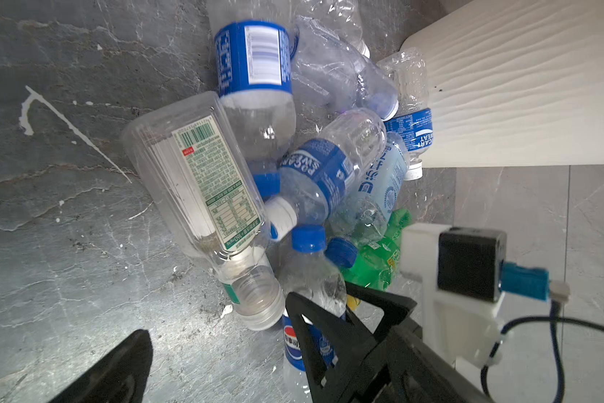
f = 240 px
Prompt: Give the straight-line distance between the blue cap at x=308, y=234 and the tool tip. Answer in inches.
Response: Approx. 5.0 inches

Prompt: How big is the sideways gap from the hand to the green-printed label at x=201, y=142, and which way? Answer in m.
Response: 0.037 metres left

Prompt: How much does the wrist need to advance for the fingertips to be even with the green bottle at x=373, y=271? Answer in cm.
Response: Approx. 15.0 centimetres

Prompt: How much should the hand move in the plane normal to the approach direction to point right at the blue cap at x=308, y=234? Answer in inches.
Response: 1.4 inches right and 1.1 inches down

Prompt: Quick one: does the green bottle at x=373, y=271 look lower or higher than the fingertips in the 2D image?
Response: Higher

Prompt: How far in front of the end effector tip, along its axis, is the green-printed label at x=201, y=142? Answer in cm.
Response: Approx. 7.8 centimetres

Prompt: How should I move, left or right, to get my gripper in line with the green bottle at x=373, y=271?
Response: Right

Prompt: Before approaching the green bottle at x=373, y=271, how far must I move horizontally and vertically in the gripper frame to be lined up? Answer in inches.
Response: 4.6 inches right and 3.7 inches down

